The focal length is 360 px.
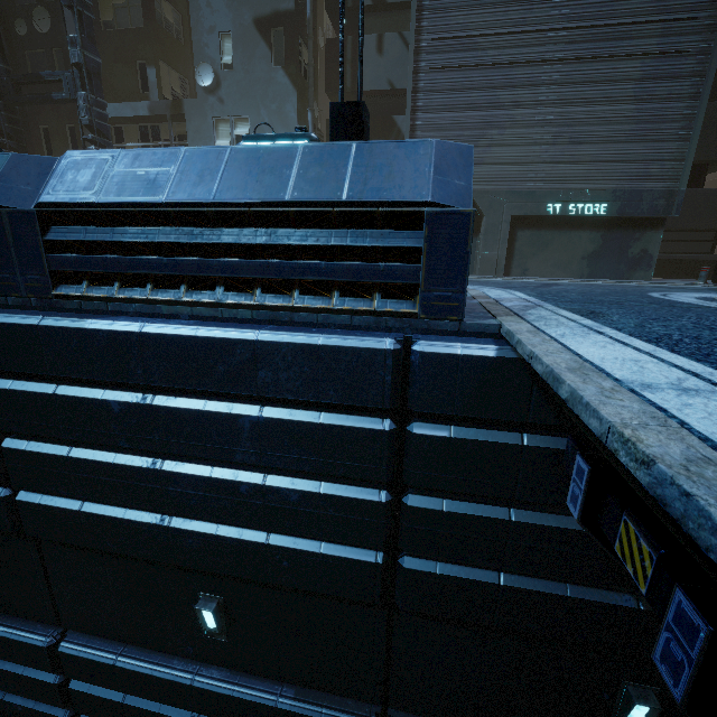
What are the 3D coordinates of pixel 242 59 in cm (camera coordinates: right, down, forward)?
(-477, -1228, 1475)

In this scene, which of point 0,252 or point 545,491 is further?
point 0,252

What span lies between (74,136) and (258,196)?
65.4 ft

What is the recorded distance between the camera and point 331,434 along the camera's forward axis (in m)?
4.21

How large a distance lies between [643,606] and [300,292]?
5351 mm

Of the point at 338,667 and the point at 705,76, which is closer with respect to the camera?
the point at 338,667

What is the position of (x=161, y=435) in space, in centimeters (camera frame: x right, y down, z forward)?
(-257, 100, 469)

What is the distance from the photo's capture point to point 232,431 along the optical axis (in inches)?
176

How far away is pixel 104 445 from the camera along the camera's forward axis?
16.4ft

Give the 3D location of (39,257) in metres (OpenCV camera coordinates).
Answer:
(-4.29, -1.36, 4.82)

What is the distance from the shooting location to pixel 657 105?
1148 cm

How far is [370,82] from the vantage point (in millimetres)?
15398

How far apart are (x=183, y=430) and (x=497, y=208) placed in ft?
42.4

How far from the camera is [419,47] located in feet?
40.2

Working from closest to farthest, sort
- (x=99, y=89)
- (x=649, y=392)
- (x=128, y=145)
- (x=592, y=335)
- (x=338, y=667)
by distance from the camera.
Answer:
(x=649, y=392)
(x=592, y=335)
(x=338, y=667)
(x=99, y=89)
(x=128, y=145)

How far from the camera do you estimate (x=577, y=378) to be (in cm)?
211

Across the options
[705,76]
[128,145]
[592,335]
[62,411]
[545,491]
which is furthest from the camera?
[128,145]

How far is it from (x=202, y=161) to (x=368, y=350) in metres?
3.26

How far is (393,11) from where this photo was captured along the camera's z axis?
14992 mm

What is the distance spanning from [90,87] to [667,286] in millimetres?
22409

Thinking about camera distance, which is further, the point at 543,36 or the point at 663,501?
the point at 543,36

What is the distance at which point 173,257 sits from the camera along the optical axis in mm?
4711

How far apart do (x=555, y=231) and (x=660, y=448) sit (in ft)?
46.7
